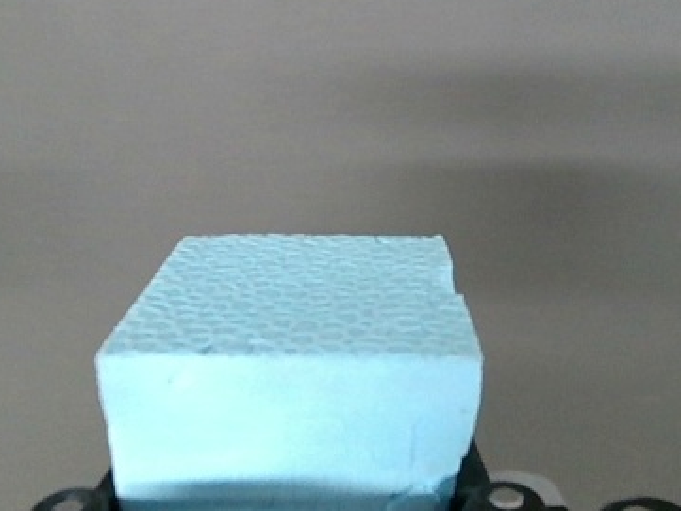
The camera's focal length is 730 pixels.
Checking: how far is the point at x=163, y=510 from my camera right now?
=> 11 centimeters.
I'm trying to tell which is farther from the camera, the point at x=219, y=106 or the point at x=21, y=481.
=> The point at x=21, y=481.
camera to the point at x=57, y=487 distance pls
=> 49 centimeters.
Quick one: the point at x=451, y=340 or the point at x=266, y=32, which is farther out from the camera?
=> The point at x=266, y=32.
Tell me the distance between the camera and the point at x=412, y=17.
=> 37 centimeters.
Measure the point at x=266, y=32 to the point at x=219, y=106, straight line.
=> 5 centimeters.
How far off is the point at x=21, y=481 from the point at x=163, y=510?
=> 43 centimeters.
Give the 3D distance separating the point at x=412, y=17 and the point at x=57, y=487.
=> 37 centimeters.
